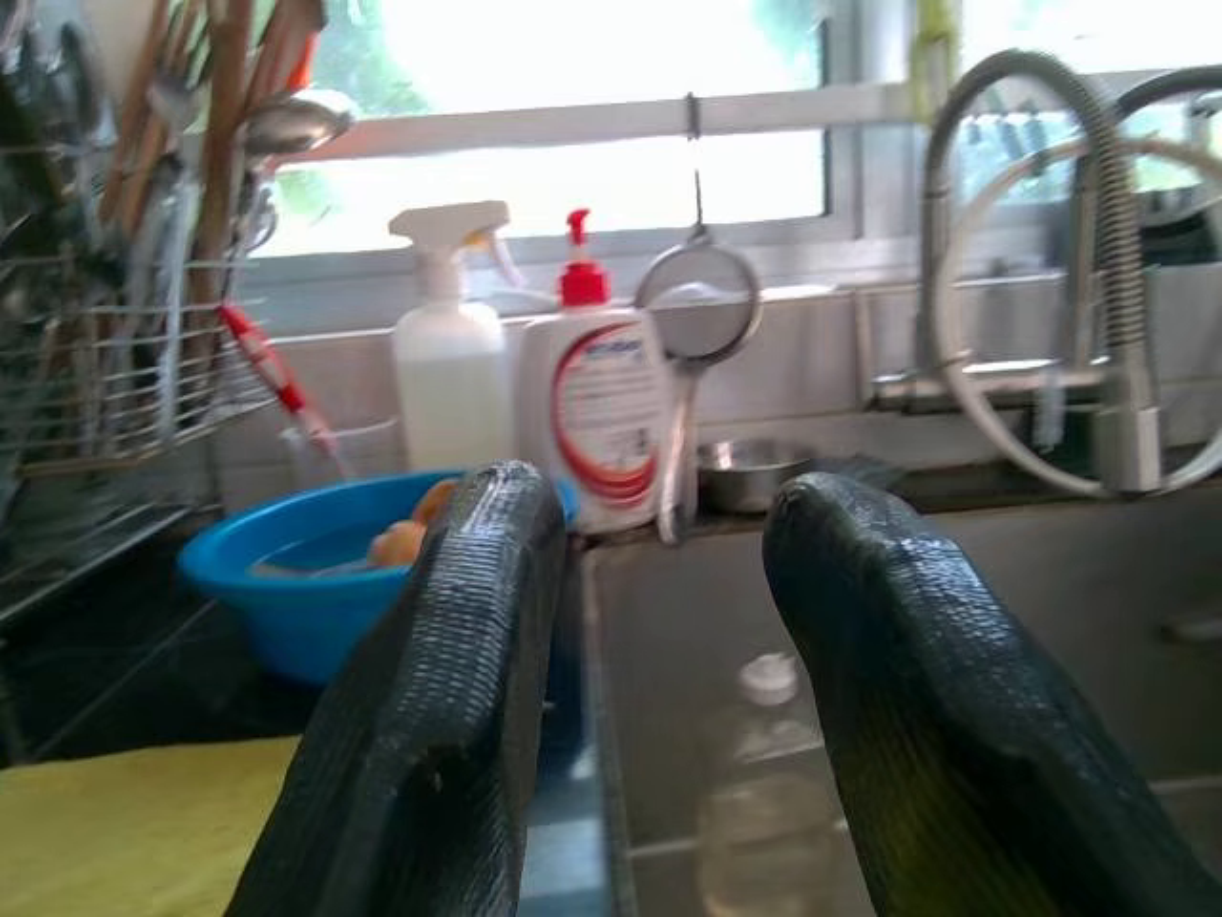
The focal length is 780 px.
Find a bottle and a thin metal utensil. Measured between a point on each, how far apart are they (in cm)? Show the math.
Bottle: pixel (451, 371), depth ≈ 45.8 cm
Thin metal utensil: pixel (697, 291), depth ≈ 49.0 cm
Offset across the image ≈ 15.8 cm
Depth offset = 49.0 - 45.8 = 3.2 cm
Total distance = sqrt(offset across the image^2 + depth offset^2) = sqrt(15.8^2 + 3.2^2) = 16.1 cm
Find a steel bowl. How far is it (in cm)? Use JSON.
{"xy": [745, 472], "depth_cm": 47.1}
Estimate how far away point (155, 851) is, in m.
0.207
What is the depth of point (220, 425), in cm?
40.2
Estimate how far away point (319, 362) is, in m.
0.496
